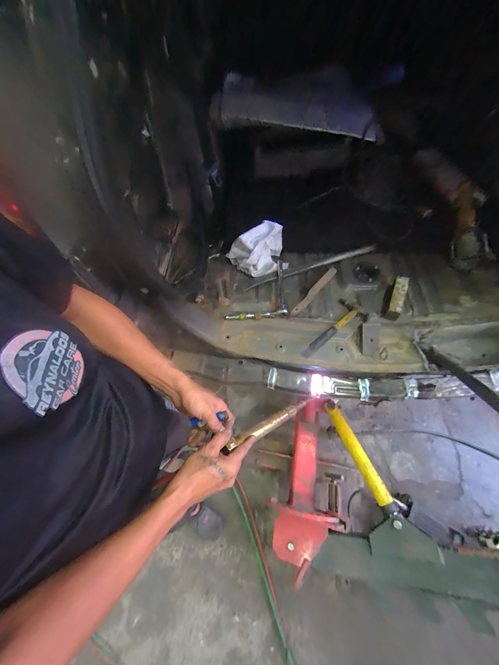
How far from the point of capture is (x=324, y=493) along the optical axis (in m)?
1.15

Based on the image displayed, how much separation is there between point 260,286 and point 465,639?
1577mm

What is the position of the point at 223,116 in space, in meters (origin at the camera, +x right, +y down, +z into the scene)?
(-0.090, -0.761, 0.829)

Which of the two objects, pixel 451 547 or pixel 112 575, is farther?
pixel 451 547

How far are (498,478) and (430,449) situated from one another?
0.31 m

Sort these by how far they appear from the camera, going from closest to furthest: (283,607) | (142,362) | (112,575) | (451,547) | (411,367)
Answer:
(112,575) → (142,362) → (411,367) → (451,547) → (283,607)

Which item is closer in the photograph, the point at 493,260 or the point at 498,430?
the point at 493,260

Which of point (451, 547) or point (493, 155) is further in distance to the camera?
point (493, 155)

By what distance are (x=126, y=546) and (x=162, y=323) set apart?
0.47 metres

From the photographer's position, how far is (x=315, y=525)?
910 millimetres

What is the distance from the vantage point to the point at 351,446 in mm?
976

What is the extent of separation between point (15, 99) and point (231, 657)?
65.88 inches

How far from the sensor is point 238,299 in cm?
79.7

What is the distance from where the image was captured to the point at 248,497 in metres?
1.15

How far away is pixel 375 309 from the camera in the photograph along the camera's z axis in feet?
2.51

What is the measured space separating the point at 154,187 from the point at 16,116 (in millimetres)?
675

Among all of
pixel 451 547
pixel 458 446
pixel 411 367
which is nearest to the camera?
pixel 411 367

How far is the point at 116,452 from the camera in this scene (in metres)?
0.30

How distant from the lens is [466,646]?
2.964ft

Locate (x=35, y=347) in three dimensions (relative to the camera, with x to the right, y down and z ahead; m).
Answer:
(-0.201, 0.014, 0.220)

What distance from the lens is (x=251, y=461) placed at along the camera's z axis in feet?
3.79

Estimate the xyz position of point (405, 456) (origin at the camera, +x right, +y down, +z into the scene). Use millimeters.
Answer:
(806, 639, 1216)

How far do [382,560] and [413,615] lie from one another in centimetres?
47.1
